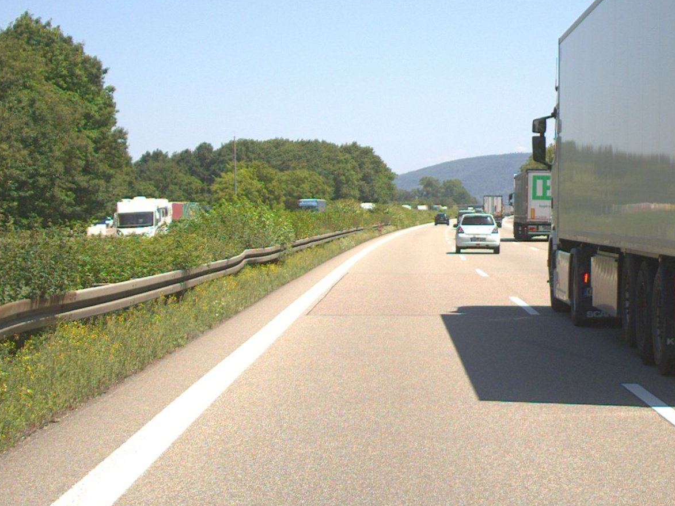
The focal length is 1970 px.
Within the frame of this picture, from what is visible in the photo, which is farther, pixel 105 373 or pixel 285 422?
pixel 105 373

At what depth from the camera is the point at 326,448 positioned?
12.8 metres

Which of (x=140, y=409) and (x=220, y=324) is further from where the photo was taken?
(x=220, y=324)

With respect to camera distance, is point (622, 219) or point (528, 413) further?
point (622, 219)

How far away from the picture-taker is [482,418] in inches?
578

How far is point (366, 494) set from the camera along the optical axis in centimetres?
1068

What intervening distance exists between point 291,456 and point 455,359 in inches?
327

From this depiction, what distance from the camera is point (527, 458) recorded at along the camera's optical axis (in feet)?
40.1

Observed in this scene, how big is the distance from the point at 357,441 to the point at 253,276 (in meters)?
23.6

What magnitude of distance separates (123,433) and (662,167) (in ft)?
23.2

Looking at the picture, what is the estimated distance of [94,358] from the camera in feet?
56.2

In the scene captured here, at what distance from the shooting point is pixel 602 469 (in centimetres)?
1172

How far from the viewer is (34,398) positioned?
559 inches

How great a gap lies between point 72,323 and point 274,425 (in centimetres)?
491

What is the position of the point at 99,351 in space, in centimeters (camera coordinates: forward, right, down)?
(1813, -217, 89)

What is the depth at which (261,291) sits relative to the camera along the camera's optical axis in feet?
112

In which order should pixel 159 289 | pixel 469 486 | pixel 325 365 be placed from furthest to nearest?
pixel 159 289
pixel 325 365
pixel 469 486

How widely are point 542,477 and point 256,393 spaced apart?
18.3ft

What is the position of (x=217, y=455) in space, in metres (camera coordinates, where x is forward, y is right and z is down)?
(12.44, -0.75, 1.27)

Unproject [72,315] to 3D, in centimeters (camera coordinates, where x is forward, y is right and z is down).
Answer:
(1882, -251, 59)

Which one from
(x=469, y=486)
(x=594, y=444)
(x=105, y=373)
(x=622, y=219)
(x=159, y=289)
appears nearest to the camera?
(x=469, y=486)

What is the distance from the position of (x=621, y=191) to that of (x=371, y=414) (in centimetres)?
827

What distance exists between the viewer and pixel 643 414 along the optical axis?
14.9 m
